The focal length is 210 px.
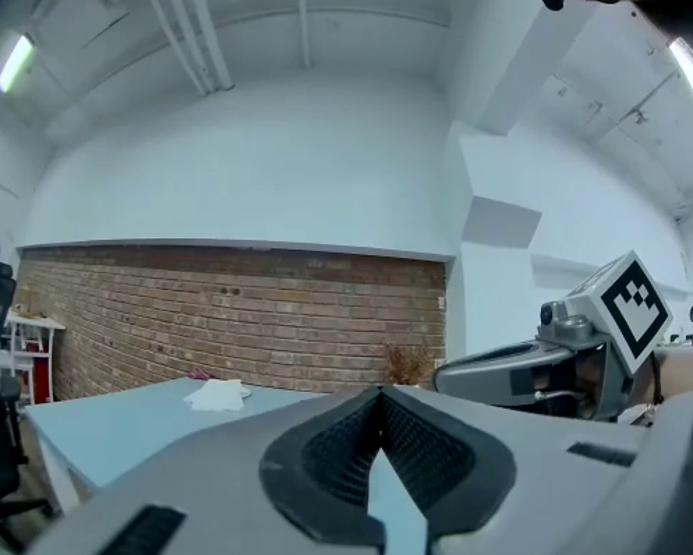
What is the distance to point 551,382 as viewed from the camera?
3.75 inches

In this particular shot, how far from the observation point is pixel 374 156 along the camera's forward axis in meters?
1.079

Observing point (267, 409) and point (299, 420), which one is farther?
point (267, 409)

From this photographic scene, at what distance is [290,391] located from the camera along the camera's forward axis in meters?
0.885

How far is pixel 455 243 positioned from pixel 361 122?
3.157 ft

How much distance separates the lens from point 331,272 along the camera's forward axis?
41.38 inches

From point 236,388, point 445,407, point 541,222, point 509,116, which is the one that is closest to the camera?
point 445,407

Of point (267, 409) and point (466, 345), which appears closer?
point (267, 409)

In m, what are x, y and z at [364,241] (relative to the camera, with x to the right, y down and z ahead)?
(0.080, -0.162, 0.942)

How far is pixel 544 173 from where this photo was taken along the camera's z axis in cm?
106.3

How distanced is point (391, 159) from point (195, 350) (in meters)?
1.457

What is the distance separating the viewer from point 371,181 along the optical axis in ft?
3.387

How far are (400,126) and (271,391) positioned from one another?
164.6 cm

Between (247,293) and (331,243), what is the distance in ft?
1.635

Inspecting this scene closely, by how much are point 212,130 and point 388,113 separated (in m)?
1.199

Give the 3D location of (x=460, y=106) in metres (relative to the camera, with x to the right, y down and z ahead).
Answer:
(0.708, -1.138, 1.038)

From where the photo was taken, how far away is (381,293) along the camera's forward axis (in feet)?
3.343

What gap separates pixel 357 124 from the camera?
115.6 cm

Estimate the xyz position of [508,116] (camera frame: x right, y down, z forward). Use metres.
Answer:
(0.862, -0.920, 0.800)

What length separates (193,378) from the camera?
2.760 ft

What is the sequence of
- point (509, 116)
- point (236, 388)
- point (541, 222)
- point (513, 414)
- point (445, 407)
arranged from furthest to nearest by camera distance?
point (541, 222) > point (509, 116) > point (236, 388) > point (445, 407) > point (513, 414)

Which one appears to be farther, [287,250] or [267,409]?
[287,250]

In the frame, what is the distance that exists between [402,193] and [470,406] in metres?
1.086
